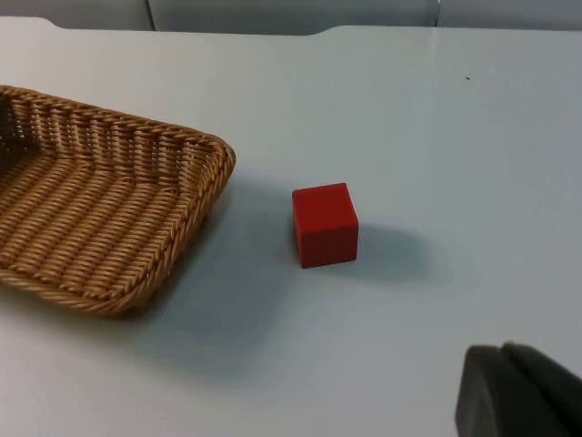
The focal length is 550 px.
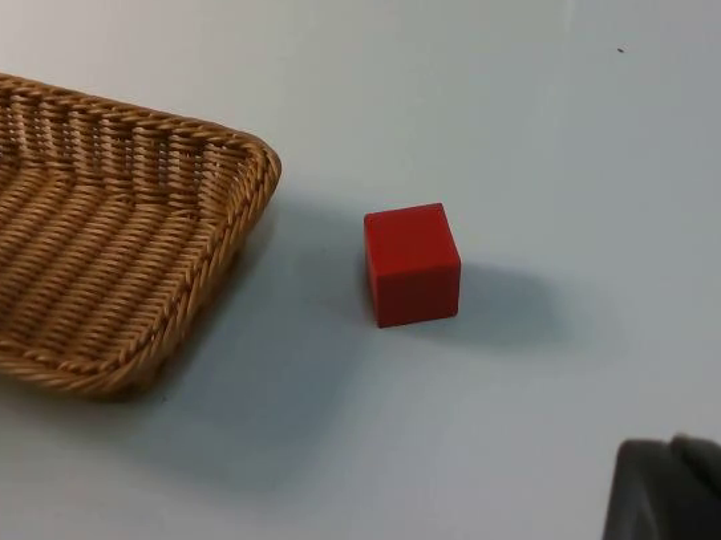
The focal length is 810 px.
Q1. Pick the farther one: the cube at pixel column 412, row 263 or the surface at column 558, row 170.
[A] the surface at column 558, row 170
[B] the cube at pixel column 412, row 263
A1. [A]

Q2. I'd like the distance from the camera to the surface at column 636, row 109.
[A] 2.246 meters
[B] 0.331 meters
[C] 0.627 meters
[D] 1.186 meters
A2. [C]

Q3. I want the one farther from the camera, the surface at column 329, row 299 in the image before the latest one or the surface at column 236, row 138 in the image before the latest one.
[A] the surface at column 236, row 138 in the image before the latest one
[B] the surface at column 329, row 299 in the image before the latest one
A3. [A]

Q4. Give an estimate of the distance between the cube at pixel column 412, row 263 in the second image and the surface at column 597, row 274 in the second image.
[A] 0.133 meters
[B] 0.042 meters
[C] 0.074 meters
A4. [A]

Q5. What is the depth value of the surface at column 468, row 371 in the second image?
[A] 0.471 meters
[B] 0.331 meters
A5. [A]

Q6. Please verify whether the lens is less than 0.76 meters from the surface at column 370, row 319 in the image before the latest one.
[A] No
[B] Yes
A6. [B]

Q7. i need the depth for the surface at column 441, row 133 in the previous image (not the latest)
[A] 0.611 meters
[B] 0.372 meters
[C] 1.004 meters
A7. [A]

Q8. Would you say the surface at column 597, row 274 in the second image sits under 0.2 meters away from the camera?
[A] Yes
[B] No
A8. [B]

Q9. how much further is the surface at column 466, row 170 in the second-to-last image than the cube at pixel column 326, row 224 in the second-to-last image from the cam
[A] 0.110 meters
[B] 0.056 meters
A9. [A]

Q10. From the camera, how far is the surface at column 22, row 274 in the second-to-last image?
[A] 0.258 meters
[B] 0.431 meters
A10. [B]

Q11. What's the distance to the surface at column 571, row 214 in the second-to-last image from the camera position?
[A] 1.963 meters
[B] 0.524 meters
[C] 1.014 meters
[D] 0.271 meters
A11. [B]

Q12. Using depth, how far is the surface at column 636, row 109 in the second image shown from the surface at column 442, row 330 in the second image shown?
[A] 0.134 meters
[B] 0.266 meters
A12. [B]

